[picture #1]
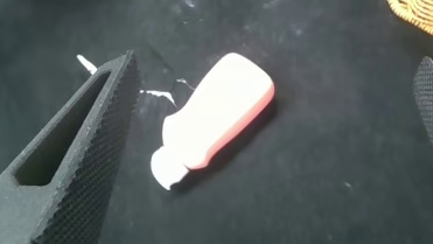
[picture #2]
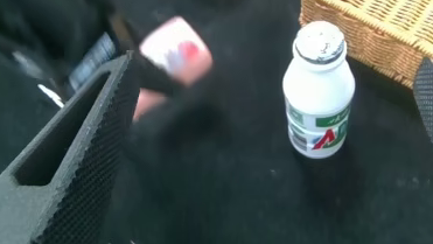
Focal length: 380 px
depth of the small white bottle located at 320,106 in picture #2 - 26 cm
